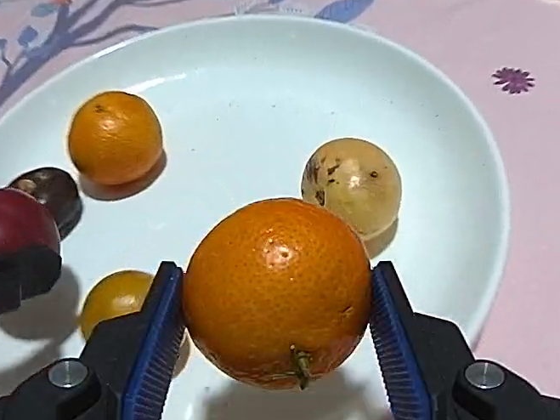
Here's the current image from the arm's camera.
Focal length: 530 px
- If the camera were focused on the small yellow fruit @ 353,179, would switching to the large orange @ 277,283 mean focusing farther away?
- No.
- Suppose the small yellow fruit @ 353,179 and the large orange @ 277,283 traded spots. Would the small yellow fruit @ 353,179 then be farther from the camera than the large orange @ 277,283?
- No.
